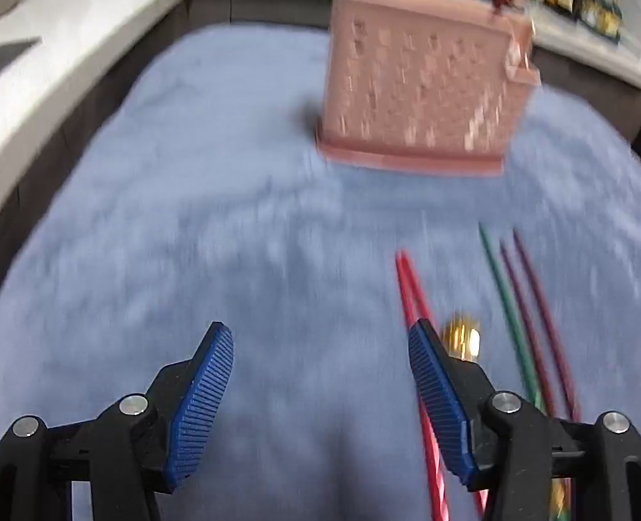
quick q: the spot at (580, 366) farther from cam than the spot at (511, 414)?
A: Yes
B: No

A

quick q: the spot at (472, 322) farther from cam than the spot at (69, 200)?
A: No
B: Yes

A

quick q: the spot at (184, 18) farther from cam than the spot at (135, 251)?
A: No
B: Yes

B

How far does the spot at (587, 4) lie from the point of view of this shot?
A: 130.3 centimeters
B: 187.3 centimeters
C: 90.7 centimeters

C

